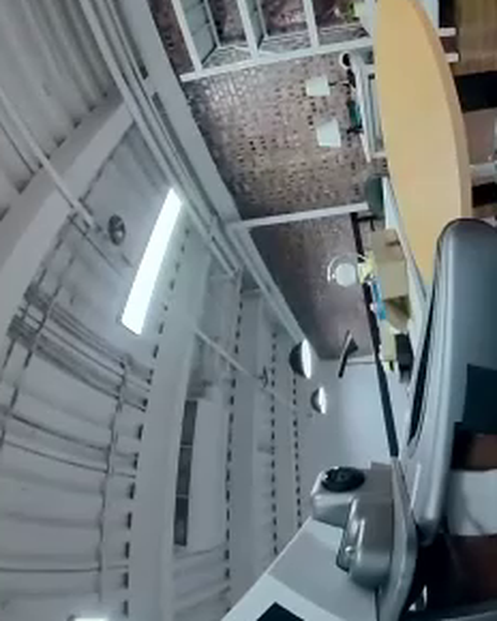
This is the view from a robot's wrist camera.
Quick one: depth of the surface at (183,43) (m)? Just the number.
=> 2.19
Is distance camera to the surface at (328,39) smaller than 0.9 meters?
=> No.
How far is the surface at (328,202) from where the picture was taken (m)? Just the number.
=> 3.66
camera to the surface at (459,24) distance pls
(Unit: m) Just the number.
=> 1.14
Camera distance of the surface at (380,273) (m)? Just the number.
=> 1.36
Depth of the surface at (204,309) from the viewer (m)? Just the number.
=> 4.47
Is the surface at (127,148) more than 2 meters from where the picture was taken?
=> Yes.
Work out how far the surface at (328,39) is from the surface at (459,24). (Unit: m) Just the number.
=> 1.14
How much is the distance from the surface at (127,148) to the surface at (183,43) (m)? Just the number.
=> 1.16
